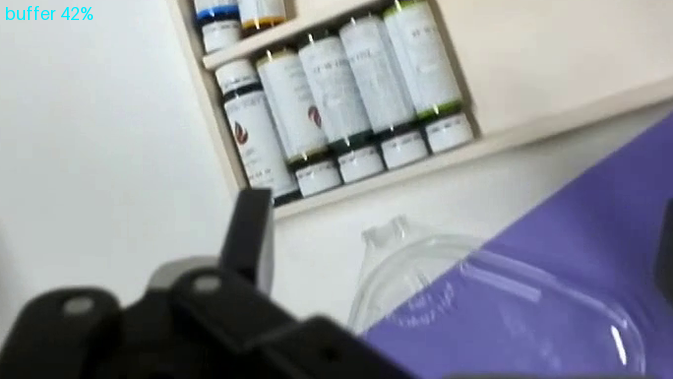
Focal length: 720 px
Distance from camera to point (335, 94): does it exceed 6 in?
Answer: yes
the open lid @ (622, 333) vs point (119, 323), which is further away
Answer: I think the open lid @ (622, 333).
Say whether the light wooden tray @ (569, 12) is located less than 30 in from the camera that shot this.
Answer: yes
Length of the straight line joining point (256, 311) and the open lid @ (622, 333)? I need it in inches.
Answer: I get 12.0 in.
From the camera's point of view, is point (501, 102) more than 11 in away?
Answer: yes
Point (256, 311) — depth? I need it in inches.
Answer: 4.3 in from the camera.
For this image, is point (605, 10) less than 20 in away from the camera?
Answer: yes
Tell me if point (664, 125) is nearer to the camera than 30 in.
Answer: yes
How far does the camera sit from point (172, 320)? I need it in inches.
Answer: I'd estimate 4.5 in.
